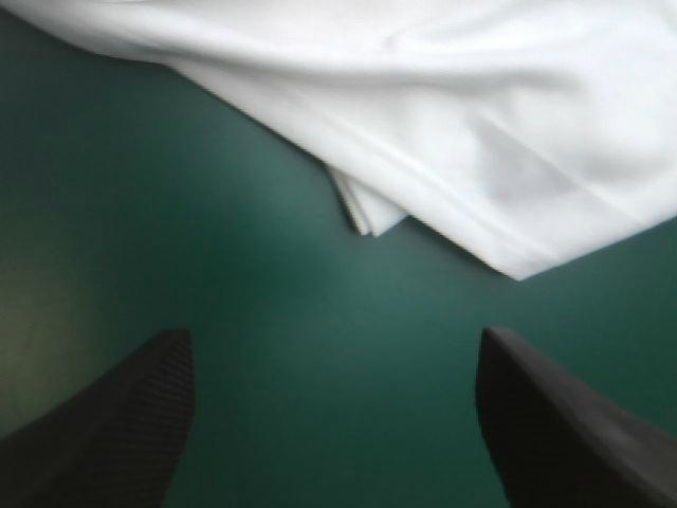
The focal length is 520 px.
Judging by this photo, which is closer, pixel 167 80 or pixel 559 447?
pixel 559 447

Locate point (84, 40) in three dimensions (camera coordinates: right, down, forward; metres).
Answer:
(-0.105, -0.079, 0.223)

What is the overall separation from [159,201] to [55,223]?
45 mm

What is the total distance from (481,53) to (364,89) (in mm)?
60

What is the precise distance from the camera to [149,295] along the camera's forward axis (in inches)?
9.46

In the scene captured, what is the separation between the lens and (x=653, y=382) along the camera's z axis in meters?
0.284

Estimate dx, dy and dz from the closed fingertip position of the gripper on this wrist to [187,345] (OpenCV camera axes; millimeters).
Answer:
(-34, -5, -4)

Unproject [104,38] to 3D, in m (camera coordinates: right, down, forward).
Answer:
(-0.097, -0.080, 0.222)

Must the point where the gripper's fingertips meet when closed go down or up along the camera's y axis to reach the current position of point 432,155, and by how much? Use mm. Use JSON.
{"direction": "up", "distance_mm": 67}

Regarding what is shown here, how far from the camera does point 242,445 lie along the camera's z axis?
0.250 metres

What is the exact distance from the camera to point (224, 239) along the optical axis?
0.244 m

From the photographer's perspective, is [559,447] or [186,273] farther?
[186,273]

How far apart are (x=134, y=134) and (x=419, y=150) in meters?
0.132

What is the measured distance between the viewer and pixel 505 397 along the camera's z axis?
0.339 feet

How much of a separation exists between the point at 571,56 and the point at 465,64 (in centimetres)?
5.4

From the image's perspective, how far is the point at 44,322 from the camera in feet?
0.764

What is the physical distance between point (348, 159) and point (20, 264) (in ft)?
0.499

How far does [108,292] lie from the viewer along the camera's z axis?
0.778 feet

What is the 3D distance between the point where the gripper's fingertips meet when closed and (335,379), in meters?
0.143

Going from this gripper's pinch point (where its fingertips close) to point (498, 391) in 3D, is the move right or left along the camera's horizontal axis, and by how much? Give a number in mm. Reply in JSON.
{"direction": "right", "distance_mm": 32}

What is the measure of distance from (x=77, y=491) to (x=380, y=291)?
0.643 feet

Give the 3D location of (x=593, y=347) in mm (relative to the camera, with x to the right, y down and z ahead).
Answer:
(136, 63, 278)

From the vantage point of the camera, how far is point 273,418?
0.826 feet

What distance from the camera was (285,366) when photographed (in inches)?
9.91
